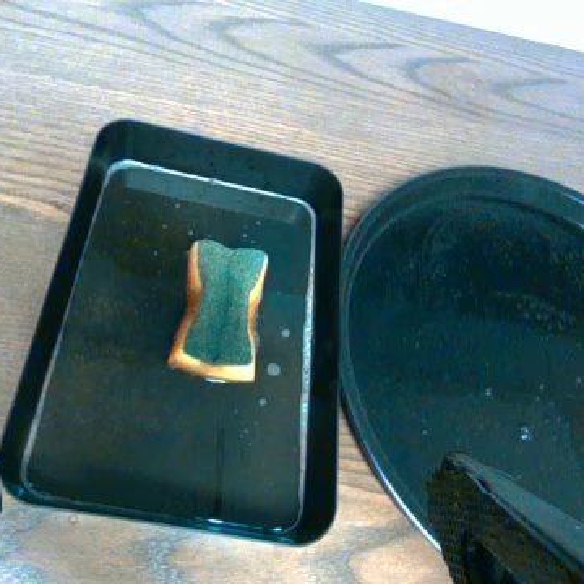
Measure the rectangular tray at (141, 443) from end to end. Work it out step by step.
Physical size ≈ 26.5 cm
Edges: (160, 521), (220, 143)
Apparent size = sqrt((220 - 160)^2 + (521 - 143)^2) = 383 px
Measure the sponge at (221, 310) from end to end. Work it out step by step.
Physical size ≈ 8.9 cm
Edges: (209, 378), (233, 251)
Apparent size = sqrt((233 - 209)^2 + (378 - 251)^2) = 129 px
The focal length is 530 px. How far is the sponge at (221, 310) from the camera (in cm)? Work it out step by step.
Distance from the camera = focal length * physical size / apparent size = 530 * 8.9 / 129 = 36.6 cm
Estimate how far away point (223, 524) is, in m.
0.312
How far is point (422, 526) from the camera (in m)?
0.324
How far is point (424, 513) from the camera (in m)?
0.332
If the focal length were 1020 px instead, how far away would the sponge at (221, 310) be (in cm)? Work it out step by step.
Distance from the camera = focal length * physical size / apparent size = 1020 * 8.9 / 129 = 70.4 cm
